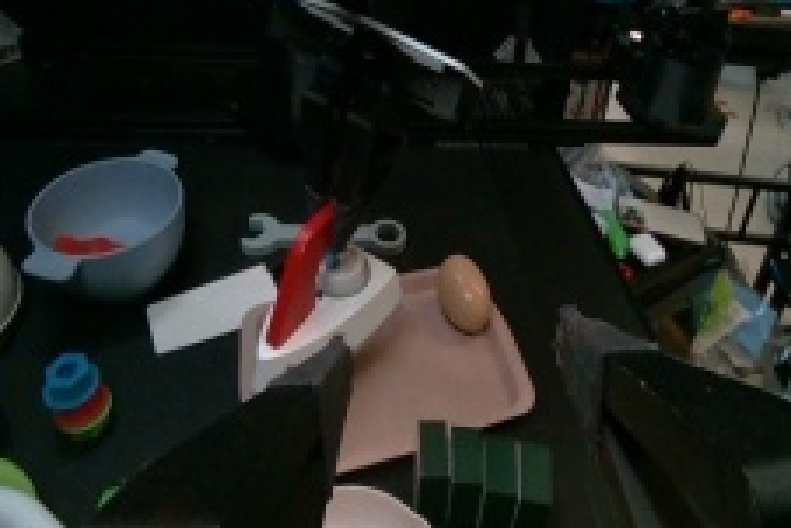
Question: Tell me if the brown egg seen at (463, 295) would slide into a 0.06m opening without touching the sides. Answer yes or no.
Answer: Yes

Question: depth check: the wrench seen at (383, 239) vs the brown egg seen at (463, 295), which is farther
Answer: The wrench sits farther back.

